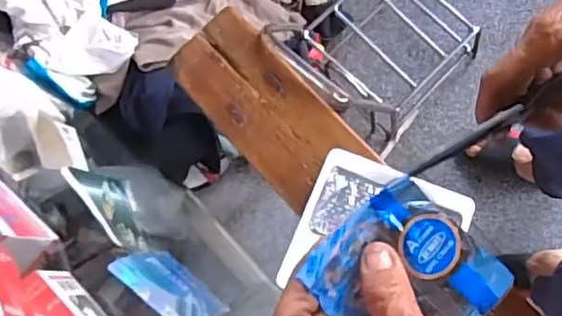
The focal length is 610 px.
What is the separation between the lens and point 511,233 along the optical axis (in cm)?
122.6

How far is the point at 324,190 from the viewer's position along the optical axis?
34.80 inches

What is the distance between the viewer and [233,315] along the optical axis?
1.070 meters

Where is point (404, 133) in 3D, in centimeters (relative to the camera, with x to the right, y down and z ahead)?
(27.4, -5.3, 132.3)

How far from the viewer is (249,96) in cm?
98.6

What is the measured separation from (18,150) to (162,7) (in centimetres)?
33.4

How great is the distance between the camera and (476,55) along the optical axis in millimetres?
1322

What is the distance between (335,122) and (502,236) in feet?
1.729

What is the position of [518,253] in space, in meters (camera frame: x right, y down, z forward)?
(0.480, 0.197, 1.188)

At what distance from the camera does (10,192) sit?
67.9 cm

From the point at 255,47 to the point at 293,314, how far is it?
0.729 m

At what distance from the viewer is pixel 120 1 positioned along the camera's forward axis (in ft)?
3.781

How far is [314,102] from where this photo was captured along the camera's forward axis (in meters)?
0.951

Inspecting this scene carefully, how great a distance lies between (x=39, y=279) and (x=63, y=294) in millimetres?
25

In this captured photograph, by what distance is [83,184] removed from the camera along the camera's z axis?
0.872m

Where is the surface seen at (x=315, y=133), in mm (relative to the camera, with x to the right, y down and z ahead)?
(57, -39, 941)
